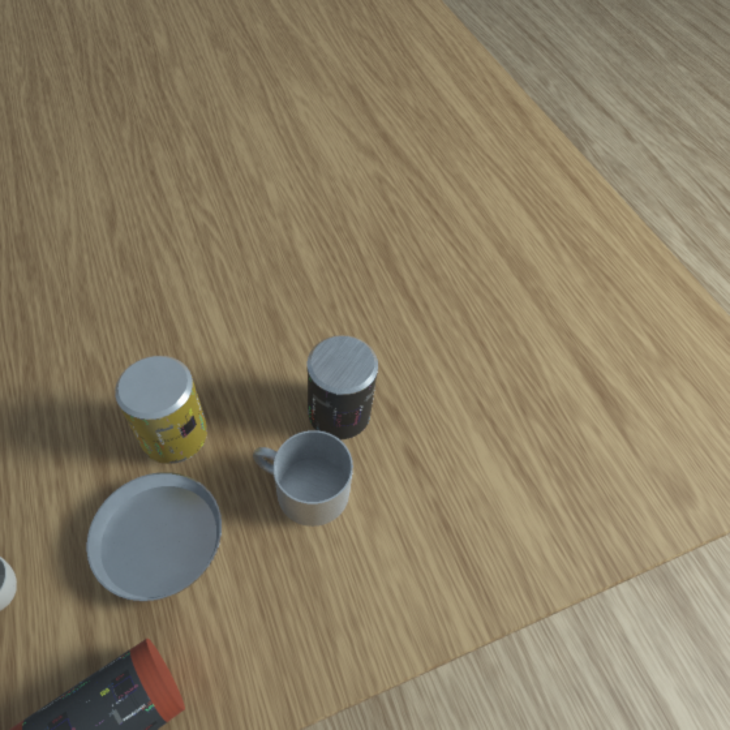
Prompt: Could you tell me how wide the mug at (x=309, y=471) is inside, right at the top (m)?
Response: 0.08

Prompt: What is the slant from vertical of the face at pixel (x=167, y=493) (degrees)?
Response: 89

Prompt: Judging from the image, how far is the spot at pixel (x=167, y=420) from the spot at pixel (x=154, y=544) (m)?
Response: 0.13

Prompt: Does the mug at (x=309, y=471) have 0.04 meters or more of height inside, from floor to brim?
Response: Yes.

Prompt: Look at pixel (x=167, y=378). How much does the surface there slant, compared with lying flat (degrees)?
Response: 0

